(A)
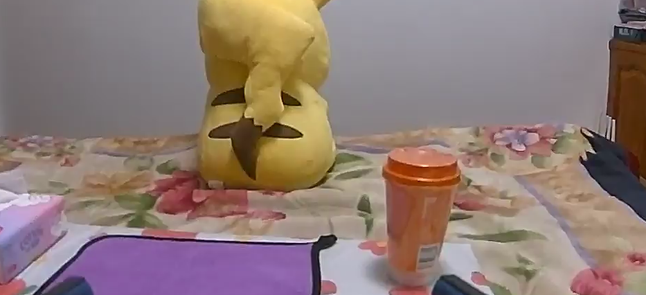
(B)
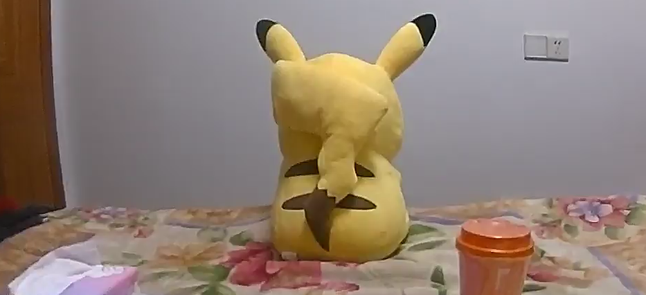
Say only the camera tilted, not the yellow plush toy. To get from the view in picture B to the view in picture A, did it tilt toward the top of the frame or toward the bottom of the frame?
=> Toward the bottom of the frame.
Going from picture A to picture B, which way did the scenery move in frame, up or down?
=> Down.
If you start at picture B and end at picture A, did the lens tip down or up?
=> Down.
